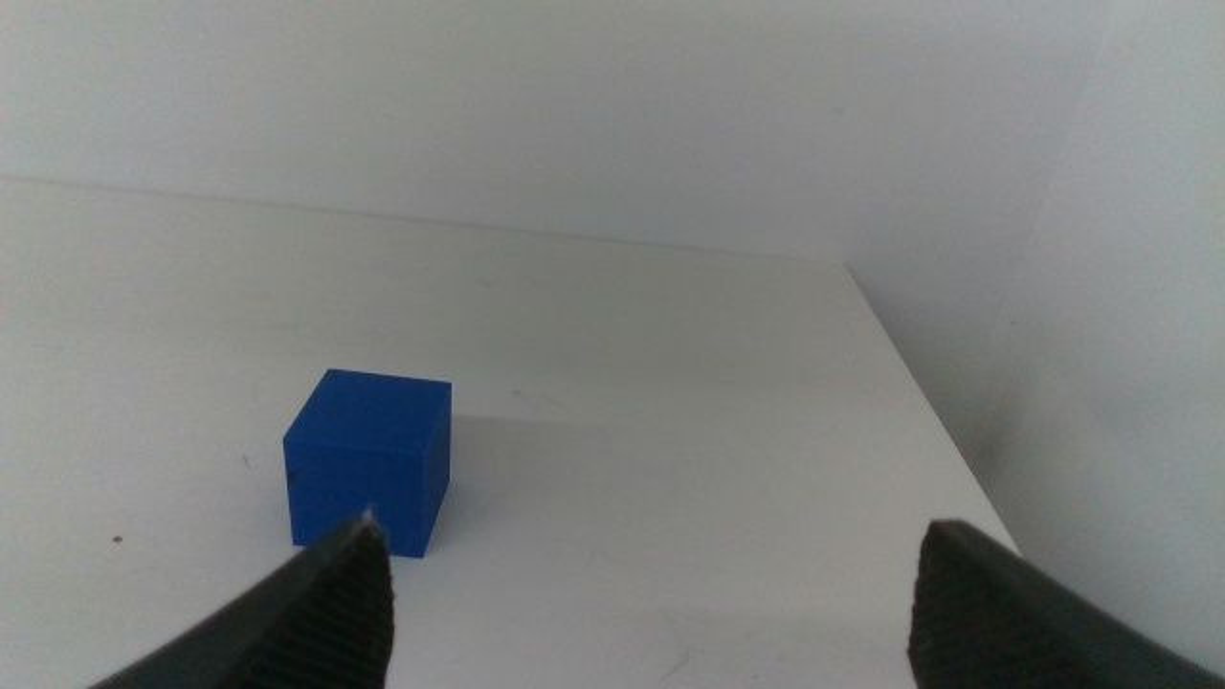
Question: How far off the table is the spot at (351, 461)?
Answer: about 4.6cm

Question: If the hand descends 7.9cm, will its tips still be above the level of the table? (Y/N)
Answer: Y

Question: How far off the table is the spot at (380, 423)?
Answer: about 5.2cm

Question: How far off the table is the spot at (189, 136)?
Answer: about 4.2cm

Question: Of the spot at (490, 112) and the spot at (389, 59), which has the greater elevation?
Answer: the spot at (389, 59)

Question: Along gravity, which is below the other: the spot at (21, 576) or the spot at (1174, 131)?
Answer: the spot at (21, 576)

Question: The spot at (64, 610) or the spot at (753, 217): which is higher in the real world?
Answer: the spot at (753, 217)

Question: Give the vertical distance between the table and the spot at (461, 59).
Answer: about 12.0cm

